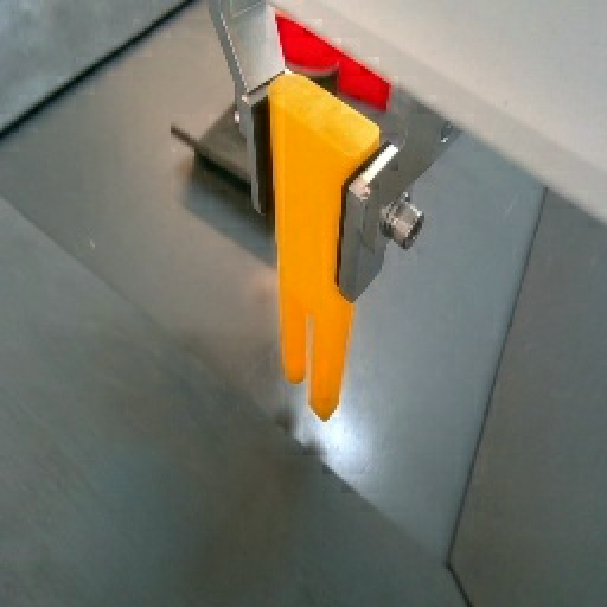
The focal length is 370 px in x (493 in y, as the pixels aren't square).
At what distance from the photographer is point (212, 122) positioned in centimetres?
40.8

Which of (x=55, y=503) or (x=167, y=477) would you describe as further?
(x=167, y=477)

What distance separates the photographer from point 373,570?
0.191m

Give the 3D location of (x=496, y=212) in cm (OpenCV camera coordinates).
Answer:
(20.0, -6.8, 36.8)

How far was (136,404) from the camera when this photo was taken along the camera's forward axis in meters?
0.203

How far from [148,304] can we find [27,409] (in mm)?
141

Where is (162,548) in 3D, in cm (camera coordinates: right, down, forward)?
(-5.4, 7.4, 14.6)

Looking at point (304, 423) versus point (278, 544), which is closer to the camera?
point (278, 544)

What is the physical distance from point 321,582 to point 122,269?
24.9 centimetres

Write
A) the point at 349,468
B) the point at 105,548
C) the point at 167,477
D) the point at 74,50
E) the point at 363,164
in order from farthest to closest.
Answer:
the point at 74,50, the point at 349,468, the point at 167,477, the point at 105,548, the point at 363,164

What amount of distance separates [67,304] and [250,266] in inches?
5.49

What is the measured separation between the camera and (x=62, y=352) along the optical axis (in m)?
0.207

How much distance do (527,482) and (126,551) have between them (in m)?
0.219

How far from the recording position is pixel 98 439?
0.172 metres

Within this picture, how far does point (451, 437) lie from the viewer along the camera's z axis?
0.266 meters

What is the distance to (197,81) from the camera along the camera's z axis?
441 millimetres

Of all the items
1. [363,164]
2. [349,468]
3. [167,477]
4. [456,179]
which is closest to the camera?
[363,164]

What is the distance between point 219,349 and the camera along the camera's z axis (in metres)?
0.288

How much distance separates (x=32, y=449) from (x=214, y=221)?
0.221m

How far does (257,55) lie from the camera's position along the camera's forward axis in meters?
0.125

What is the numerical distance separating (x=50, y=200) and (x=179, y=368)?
21.1 cm

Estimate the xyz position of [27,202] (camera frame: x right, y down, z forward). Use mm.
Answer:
(-254, -71, 345)
